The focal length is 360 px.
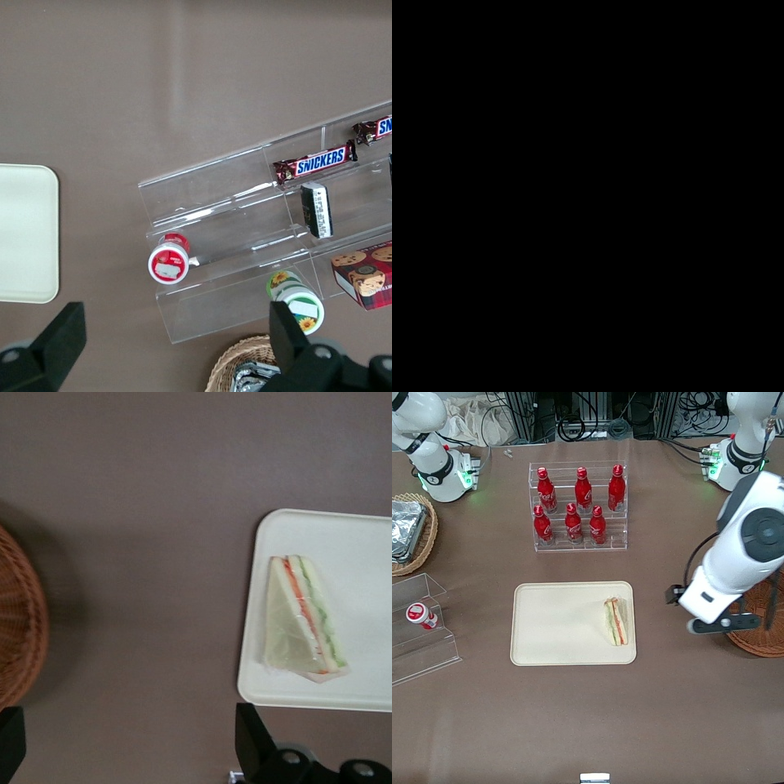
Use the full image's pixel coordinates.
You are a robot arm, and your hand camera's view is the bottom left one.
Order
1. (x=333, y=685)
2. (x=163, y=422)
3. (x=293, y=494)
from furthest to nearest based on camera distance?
(x=333, y=685)
(x=293, y=494)
(x=163, y=422)

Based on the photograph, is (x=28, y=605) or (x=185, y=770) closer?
(x=28, y=605)

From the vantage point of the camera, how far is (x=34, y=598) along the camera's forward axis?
15.68 inches

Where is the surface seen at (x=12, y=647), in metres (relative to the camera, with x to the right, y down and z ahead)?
(-0.237, 0.077, 0.454)

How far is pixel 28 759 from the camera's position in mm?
513

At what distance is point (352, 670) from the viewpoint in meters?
0.502

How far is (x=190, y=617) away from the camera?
1.551ft

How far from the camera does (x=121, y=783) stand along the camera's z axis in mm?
533

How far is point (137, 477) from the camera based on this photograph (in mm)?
424

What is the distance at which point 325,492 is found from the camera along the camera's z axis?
44.1cm

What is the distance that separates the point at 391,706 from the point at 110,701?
39.6cm

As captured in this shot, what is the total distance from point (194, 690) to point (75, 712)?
169 millimetres

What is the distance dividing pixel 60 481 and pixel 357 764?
1.369 ft

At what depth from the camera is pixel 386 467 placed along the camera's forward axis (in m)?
0.438

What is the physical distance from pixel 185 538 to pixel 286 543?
0.125m

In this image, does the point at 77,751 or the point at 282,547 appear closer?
the point at 282,547

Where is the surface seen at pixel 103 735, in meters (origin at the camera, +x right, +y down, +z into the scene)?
(-0.132, 0.211, 0.510)
